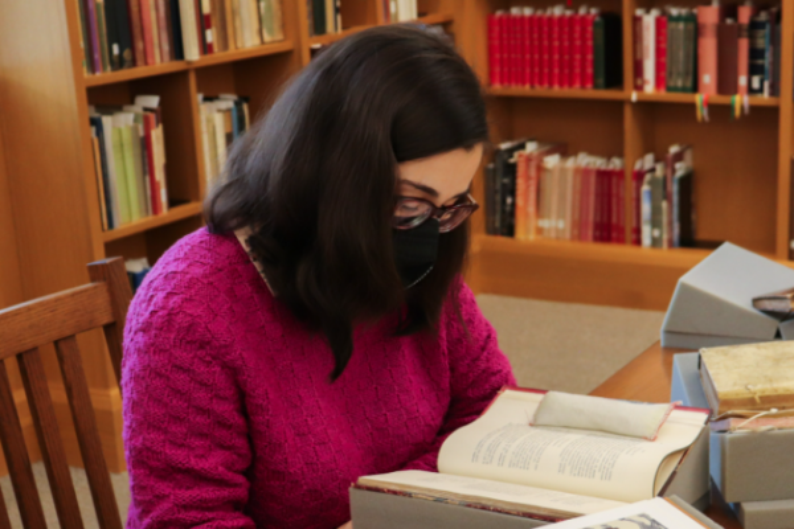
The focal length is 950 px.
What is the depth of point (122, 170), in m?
2.414
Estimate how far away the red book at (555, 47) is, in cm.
350.4
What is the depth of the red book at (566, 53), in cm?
348.6
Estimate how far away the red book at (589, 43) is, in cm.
344.7
